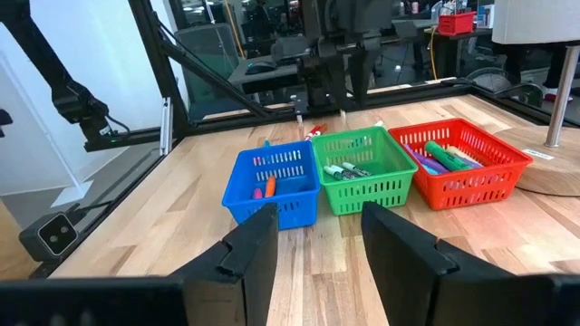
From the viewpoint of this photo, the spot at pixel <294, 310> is 25.7 cm away.
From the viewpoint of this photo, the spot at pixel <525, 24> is 31.5 cm away.
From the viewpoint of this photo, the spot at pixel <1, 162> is 220.4 cm away.
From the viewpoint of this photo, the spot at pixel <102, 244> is 39.6 cm away.
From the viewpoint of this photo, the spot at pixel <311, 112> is 72.7 cm away.
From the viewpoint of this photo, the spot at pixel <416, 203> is 36.3 cm away.
